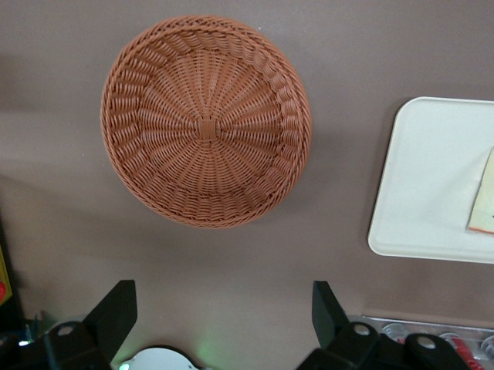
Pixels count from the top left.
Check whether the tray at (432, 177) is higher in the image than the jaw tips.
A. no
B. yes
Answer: B. yes
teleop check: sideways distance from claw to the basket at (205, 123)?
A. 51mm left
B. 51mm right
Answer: A. 51mm left
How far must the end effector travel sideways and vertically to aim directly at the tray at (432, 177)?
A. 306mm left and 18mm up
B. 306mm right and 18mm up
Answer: B. 306mm right and 18mm up
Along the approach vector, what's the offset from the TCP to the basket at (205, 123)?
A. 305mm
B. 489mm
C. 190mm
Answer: A. 305mm
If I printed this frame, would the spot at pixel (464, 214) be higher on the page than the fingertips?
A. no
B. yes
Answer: B. yes
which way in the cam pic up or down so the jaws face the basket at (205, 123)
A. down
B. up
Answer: B. up
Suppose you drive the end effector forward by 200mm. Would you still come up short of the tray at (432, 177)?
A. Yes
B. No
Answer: A. Yes
